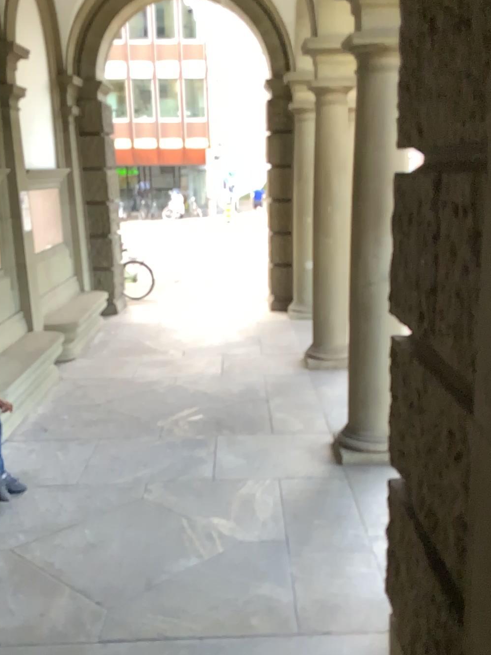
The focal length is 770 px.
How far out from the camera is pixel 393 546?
253cm

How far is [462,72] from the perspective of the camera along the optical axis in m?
1.67

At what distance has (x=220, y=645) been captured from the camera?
367 centimetres

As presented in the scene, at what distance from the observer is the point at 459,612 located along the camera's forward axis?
168cm

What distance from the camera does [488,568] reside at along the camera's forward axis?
1414 mm

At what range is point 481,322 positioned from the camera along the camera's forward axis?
143 cm

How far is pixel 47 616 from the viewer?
3.95 metres

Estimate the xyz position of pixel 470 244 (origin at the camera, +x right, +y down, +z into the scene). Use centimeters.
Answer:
(47, -17, 159)

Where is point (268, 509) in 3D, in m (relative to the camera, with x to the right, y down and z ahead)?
(0.15, 1.18, 4.93)

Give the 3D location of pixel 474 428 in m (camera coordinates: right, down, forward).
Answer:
(0.46, 0.20, 1.53)

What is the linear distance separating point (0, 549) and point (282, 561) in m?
1.68

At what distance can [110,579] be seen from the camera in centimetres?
427

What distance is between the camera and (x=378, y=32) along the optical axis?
2.23 meters
